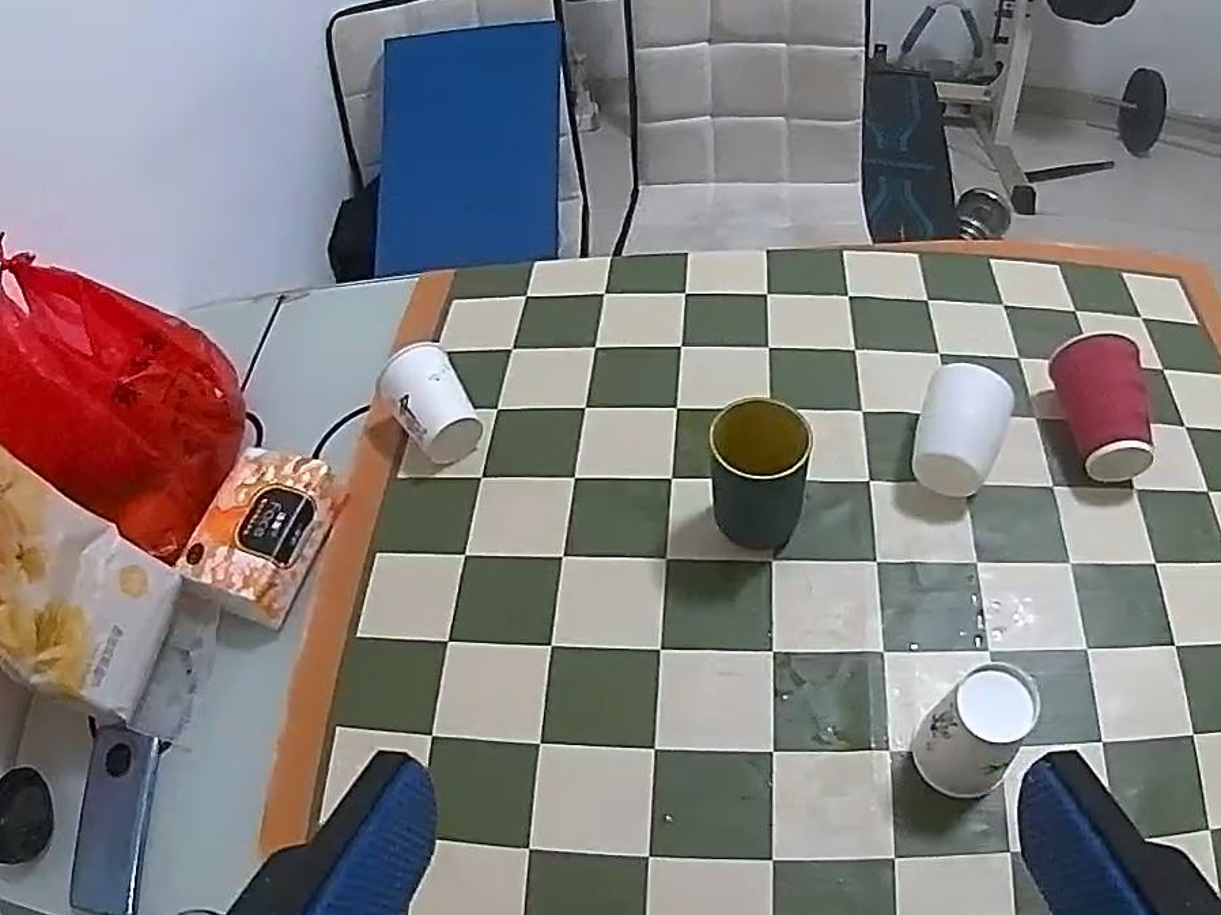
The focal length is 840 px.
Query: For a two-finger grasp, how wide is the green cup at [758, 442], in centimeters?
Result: 6.4 centimeters
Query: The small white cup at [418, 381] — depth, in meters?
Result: 0.662 meters
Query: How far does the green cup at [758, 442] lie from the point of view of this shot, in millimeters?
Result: 605 millimeters
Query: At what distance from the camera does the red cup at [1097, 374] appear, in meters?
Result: 0.651 meters
